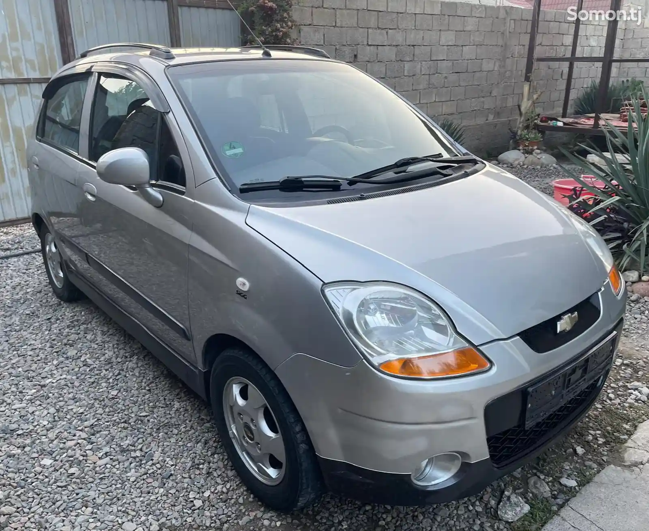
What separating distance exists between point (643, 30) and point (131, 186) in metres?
15.9

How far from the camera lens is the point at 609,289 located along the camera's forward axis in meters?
2.40

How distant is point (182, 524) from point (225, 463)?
378 millimetres

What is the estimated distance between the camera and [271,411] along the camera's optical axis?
2.16 m

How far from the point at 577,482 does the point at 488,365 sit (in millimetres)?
1116

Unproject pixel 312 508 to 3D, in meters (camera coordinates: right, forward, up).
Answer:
(-0.05, 2.45, -1.05)

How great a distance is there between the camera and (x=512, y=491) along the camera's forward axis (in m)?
2.51

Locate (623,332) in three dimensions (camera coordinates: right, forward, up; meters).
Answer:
(2.10, 3.98, -0.47)

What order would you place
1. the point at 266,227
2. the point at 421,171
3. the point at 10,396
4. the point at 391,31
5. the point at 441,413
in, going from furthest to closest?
1. the point at 391,31
2. the point at 10,396
3. the point at 421,171
4. the point at 266,227
5. the point at 441,413

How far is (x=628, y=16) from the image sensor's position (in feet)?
47.1

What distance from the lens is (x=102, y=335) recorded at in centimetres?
404

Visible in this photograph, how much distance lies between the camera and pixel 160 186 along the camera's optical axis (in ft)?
8.91

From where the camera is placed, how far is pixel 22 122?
6.57 meters

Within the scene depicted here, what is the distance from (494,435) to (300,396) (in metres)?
0.68

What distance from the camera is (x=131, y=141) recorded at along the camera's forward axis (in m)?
3.04

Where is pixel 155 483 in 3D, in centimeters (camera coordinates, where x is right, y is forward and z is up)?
(-79, 264, -101)

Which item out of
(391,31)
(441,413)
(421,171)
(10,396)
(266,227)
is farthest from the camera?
(391,31)

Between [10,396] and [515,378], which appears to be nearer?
[515,378]

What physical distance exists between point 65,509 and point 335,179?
6.16ft

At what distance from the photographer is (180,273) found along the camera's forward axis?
2.59 metres

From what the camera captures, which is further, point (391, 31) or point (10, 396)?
point (391, 31)

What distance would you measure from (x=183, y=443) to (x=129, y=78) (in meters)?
1.95

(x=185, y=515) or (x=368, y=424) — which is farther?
(x=185, y=515)
